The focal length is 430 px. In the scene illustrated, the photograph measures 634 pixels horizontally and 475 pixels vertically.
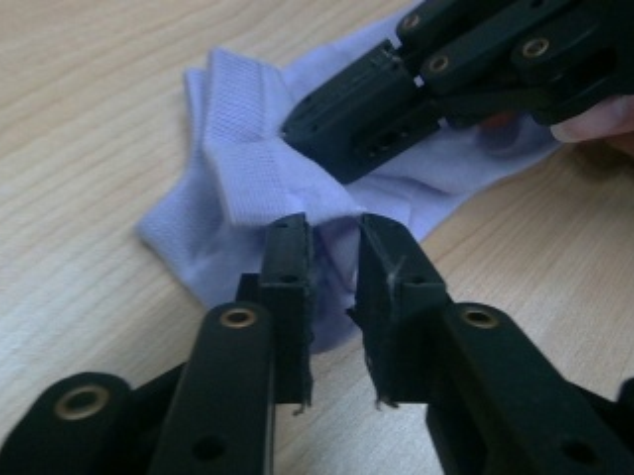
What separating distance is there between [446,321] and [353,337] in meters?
0.064

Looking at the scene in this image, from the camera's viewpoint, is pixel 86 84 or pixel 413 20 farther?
pixel 86 84

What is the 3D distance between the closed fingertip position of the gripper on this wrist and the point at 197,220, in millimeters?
39

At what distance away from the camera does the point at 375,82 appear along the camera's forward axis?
4.52 inches

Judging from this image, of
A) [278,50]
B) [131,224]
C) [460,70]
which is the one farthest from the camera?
[278,50]

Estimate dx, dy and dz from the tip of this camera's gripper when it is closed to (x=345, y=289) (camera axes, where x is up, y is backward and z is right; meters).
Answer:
(-0.006, 0.011, 0.003)

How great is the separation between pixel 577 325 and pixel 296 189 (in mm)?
114

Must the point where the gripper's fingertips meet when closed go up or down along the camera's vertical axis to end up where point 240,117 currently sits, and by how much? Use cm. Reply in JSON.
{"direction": "up", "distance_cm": 4.2}

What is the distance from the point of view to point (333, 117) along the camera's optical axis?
118 mm

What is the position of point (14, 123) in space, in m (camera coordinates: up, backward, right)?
(0.036, -0.129, -0.096)

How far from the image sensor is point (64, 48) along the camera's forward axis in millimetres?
146

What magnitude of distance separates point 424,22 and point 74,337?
0.415 ft

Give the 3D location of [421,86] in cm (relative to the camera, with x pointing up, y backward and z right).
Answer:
(4.0, -11.6, 2.7)

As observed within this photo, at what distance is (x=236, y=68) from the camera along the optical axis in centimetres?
13.3

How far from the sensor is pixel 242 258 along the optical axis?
0.357 feet

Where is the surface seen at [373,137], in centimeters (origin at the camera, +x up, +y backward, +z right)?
(2.8, -11.9, 1.5)

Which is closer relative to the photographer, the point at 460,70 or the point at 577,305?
the point at 460,70

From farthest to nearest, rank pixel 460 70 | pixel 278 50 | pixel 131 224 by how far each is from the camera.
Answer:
pixel 278 50, pixel 131 224, pixel 460 70

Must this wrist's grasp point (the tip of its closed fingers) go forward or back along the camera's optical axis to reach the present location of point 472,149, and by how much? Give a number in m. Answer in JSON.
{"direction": "forward", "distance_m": 0.031}

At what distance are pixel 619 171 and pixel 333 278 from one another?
0.157m

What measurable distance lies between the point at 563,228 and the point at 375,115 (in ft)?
0.317

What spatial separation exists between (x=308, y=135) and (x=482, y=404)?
0.086m

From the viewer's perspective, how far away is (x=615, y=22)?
0.087 meters

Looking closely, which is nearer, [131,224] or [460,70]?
[460,70]

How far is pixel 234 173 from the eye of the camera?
0.318 ft

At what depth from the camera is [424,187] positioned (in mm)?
151

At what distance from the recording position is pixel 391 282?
6.9cm
